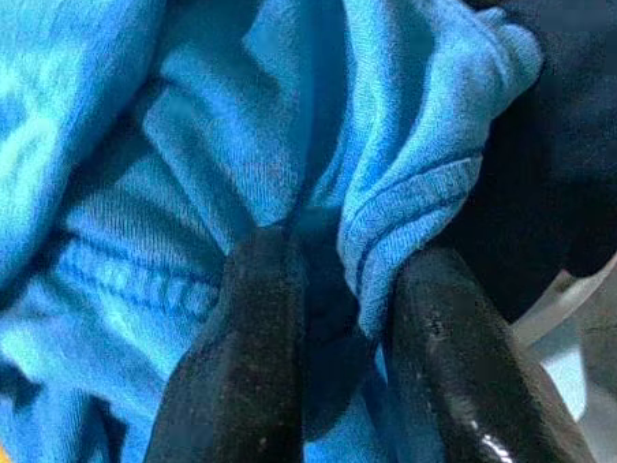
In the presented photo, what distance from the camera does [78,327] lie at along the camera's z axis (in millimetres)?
96

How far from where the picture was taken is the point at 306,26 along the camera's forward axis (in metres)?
0.103

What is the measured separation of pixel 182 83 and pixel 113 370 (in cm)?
5.3

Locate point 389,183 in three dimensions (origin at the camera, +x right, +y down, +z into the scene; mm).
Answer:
(13, -7, 87)

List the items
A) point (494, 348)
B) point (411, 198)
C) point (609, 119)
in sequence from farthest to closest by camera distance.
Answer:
point (609, 119)
point (411, 198)
point (494, 348)

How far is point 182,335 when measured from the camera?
0.093 metres

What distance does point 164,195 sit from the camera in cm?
9.8

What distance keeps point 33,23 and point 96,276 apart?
0.047 metres

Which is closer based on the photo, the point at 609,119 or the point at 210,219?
the point at 210,219

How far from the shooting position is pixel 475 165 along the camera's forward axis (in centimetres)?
8.9

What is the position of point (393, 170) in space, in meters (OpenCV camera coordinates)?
(0.013, -0.010, 0.088)

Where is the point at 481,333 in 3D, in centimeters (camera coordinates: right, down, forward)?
(2.0, 1.2, 6.5)

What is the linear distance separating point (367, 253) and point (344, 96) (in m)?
0.034

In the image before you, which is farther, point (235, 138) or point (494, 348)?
point (235, 138)

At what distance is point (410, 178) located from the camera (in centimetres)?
8.6

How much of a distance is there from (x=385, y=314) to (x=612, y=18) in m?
0.110

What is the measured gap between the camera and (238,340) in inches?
2.56

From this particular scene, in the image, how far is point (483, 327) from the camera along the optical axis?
0.217 ft

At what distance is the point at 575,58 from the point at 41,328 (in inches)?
5.22

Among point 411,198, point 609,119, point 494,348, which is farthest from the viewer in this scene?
point 609,119

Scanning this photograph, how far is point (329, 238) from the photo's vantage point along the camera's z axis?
0.323 ft
